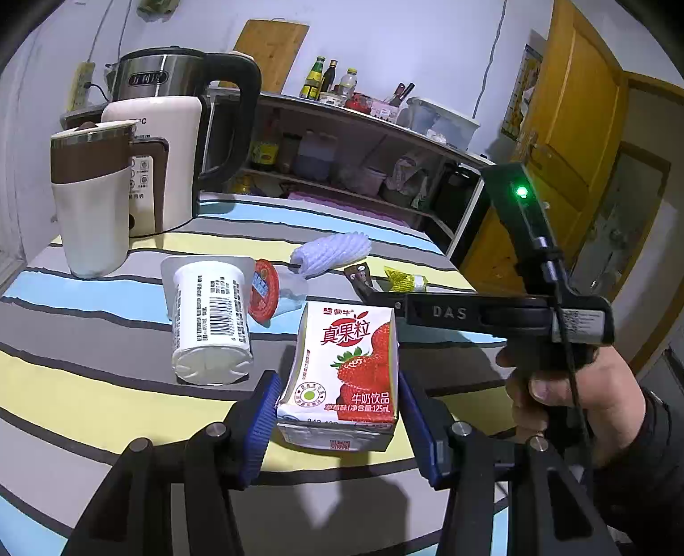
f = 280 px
### Between pixel 158,115 and pixel 518,153, how much farther out is the latter? Answer in a sentence.
The range offset of pixel 518,153 beyond pixel 158,115 is 65.0 cm.

### Between pixel 363,257 and pixel 398,147, how much farther out is the latter? Answer in a sentence.
The range offset of pixel 398,147 beyond pixel 363,257 is 78.2 cm.

### Between pixel 179,501 and pixel 334,497, how much farther out is the latter? Answer in a sentence.
The range offset of pixel 334,497 beyond pixel 179,501 is 2.6 cm.

### How much distance separates the camera from pixel 425,520? Answer in a sentence.
The depth of pixel 425,520 is 9.6 cm.

